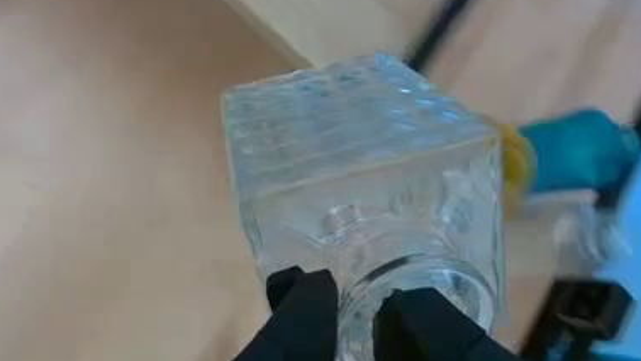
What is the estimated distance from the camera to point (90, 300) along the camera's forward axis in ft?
1.11

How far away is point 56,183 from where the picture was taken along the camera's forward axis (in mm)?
339

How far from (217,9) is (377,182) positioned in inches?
12.59

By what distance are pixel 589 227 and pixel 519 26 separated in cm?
24.0

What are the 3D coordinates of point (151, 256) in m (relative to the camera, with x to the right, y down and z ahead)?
(-0.112, 0.051, 0.359)

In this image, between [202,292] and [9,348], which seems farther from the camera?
[202,292]

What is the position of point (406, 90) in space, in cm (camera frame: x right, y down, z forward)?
(2.3, -2.4, 14.7)

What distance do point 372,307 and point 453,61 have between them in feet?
1.38

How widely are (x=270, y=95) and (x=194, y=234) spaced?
9.28 inches

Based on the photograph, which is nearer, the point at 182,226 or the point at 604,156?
the point at 182,226

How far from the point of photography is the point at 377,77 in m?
0.16

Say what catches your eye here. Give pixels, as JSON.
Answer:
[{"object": "clear vase", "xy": [365, 202]}]

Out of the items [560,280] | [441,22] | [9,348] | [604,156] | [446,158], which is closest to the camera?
[446,158]

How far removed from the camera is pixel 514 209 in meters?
0.41

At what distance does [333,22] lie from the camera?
26.8cm

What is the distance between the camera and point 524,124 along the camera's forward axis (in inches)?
18.85

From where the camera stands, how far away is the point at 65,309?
13.12 inches

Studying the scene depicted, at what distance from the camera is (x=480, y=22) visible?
1.646 ft
